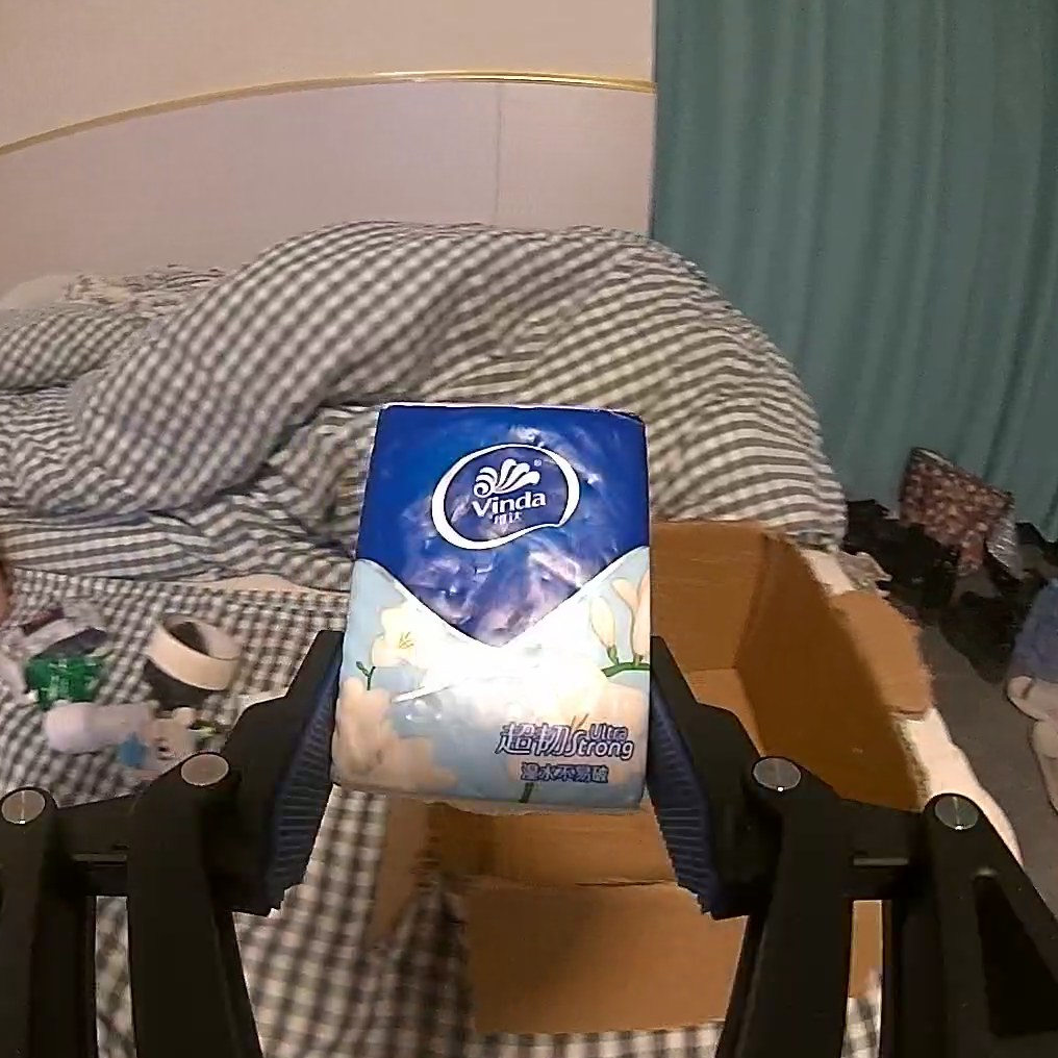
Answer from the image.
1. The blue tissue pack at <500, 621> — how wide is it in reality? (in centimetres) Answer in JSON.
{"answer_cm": 5.1}
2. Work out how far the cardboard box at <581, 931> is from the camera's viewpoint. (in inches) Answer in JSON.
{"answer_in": 8.5}
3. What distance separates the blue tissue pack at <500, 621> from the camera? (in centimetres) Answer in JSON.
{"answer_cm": 10.3}
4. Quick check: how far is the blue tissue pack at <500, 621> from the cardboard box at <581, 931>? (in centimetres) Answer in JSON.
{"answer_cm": 20.3}
